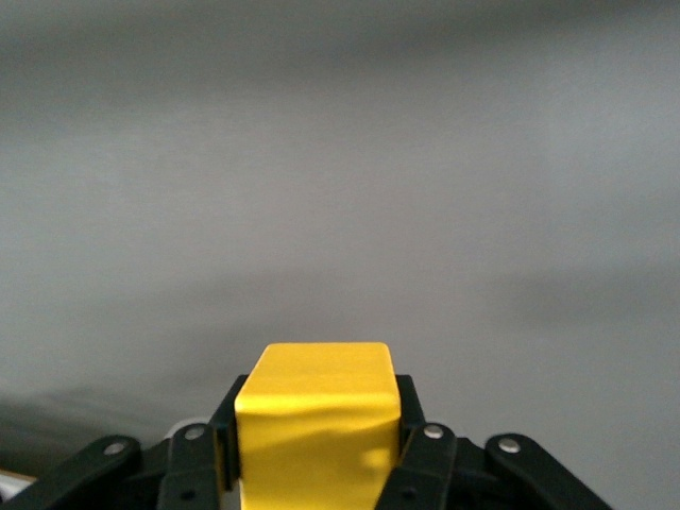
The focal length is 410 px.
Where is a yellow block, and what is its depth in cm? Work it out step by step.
Pixel: (317, 404)
Edges: (237, 426), (397, 426)
Size in the image = 397 - 237 = 160 px
Real size ~ 4.6 cm
Distance = focal length * real size / size in the image = 410 * 4.6 / 160 = 11.8 cm
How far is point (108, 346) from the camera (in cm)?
47.0
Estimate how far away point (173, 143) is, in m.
0.414
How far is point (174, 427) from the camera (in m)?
0.486
